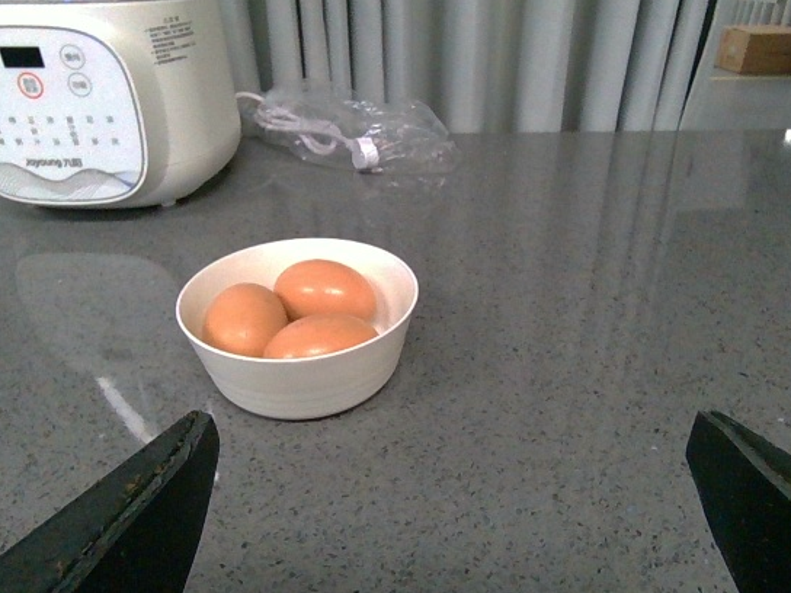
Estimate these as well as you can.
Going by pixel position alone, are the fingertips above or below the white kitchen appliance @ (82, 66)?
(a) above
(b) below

b

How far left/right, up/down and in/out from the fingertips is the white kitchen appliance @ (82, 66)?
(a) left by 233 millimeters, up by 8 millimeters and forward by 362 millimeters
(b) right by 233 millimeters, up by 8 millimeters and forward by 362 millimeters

a

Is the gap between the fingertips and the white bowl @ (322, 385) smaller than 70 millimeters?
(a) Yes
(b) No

b

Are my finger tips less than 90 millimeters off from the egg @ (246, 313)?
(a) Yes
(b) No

b

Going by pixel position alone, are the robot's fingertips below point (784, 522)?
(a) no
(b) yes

a

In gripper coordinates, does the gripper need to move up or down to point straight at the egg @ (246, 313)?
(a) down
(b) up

a

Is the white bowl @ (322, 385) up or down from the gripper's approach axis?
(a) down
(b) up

a

